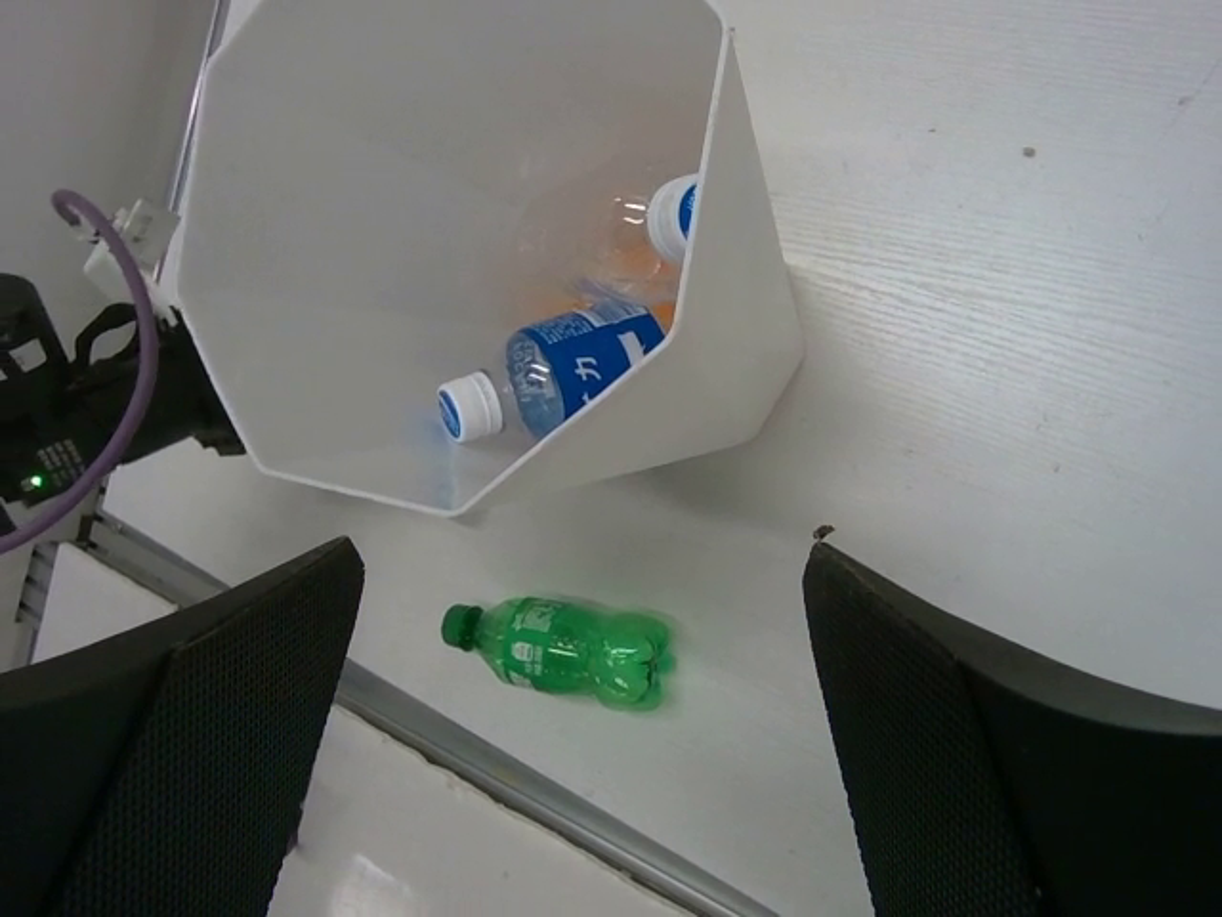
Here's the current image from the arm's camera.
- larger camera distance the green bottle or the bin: green bottle
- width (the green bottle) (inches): 2.2
